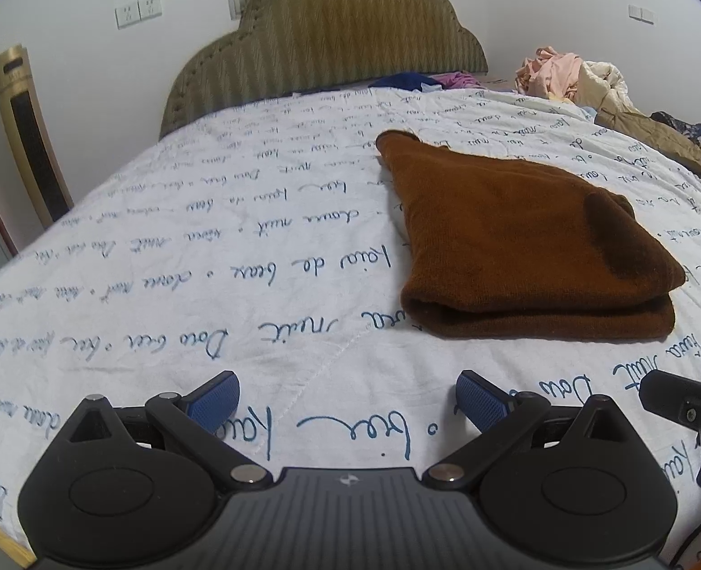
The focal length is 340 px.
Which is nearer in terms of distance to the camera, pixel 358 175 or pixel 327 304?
pixel 327 304

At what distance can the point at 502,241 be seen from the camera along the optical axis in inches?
7.92

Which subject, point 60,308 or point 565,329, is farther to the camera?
point 60,308

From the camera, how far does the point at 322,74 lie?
1287mm

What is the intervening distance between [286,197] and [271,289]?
14.5 cm

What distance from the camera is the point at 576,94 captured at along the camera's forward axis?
79.4 centimetres

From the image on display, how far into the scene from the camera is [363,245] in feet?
0.85

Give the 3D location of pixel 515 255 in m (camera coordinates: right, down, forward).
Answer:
(0.102, -0.019, 0.191)

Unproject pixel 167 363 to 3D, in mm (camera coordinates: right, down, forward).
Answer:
(-109, 46, 177)

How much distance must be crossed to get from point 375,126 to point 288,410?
1.648 feet

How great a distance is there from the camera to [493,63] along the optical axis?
1910 millimetres

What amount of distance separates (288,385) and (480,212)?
17.1 centimetres

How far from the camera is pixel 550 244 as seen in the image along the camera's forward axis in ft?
0.65

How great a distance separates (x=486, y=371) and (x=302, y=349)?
3.88 inches

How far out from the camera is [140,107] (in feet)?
3.04

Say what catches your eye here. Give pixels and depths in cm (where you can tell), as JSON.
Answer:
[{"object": "padded headboard", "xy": [325, 52], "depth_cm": 123.3}, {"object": "brown knitted garment", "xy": [523, 245], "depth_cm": 19.9}, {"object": "tall gold appliance", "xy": [26, 137]}, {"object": "white bedspread", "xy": [216, 273], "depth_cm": 24.5}]

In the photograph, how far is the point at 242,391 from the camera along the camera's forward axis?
159mm

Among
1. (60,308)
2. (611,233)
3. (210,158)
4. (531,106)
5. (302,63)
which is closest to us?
(611,233)
